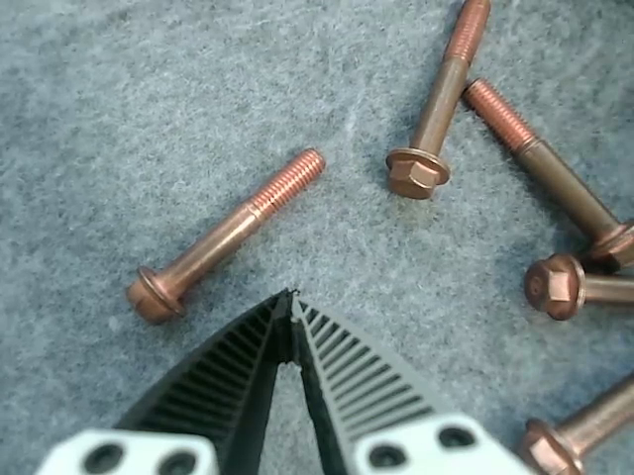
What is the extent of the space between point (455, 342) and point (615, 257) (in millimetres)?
52

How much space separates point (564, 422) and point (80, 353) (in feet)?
0.49

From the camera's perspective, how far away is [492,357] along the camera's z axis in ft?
0.46

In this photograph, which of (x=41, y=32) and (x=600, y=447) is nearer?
(x=600, y=447)

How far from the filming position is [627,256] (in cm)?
12.9

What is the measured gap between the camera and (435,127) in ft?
0.46

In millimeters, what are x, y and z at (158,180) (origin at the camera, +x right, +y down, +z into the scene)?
(-54, -19, 152)

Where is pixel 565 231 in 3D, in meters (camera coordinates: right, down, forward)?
(0.080, -0.002, 0.144)

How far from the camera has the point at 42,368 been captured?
0.14 meters

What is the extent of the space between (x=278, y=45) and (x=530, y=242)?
0.11 m

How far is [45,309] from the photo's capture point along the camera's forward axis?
147mm

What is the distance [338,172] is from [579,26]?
0.322ft

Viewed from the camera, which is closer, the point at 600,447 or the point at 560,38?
the point at 600,447

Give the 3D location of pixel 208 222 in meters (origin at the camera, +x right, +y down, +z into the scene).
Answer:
(-0.036, -0.005, 0.149)

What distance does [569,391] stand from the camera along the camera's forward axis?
5.39 inches

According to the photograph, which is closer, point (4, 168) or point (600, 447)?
point (600, 447)

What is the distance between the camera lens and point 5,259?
15.0 cm

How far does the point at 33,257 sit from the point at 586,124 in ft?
0.62

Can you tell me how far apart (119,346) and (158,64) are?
0.319 ft

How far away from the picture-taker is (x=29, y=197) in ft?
0.50

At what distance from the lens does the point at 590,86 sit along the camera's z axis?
15.1 cm
